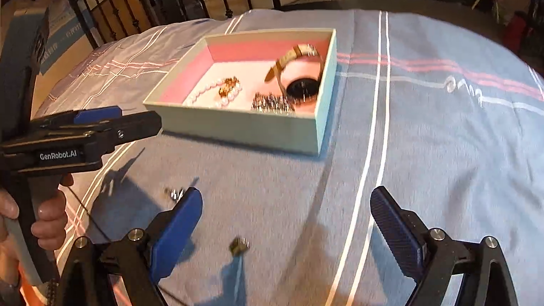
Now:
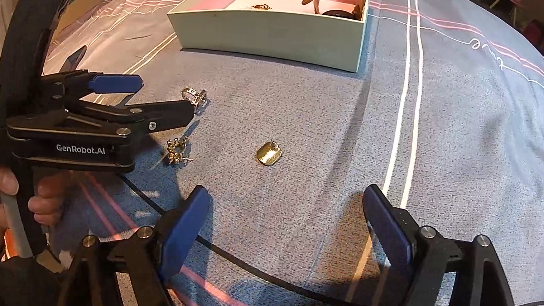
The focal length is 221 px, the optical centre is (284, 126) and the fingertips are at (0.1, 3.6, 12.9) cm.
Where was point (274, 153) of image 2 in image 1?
[243, 247]
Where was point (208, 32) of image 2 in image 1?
[180, 123]
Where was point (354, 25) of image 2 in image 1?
[307, 121]
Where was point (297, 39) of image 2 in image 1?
[257, 133]
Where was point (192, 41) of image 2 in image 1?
[169, 128]
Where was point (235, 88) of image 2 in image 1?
[209, 183]
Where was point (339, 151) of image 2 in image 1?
[298, 242]
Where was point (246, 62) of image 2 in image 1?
[217, 153]
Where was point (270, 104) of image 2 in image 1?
[239, 199]
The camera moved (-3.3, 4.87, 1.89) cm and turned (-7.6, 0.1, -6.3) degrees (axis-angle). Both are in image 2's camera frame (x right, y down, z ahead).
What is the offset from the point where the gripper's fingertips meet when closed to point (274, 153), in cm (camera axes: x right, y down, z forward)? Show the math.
Same point in image 1: (243, 247)
Lens distortion: too large to triangulate
Depth ≈ 13.4 cm
Right of the camera = (x - centre x) · depth / focal length = (274 - 284) · 13.4 / 221 = -0.6 cm
Down from the camera = (y - centre y) · depth / focal length = (153 - 126) · 13.4 / 221 = 1.6 cm
Offset = (right, down, depth) - fingertips = (-0.6, 1.6, 13.4) - (0.1, 3.6, 12.9) = (-0.7, -2.0, 0.5) cm
If I closed now, would that point be between the fingertips? maybe
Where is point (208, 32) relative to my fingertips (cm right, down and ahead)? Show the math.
Same point in image 1: (180, 123)
Lens distortion: too large to triangulate
Depth ≈ 19.7 cm
Right of the camera ≈ -7.6 cm
Down from the camera ≈ -9.4 cm
Offset = (right, down, depth) - fingertips = (-7.6, -9.4, 19.7) - (0.1, 3.6, 12.9) = (-7.7, -13.0, 6.8) cm
If I closed now, would that point be between the fingertips? no
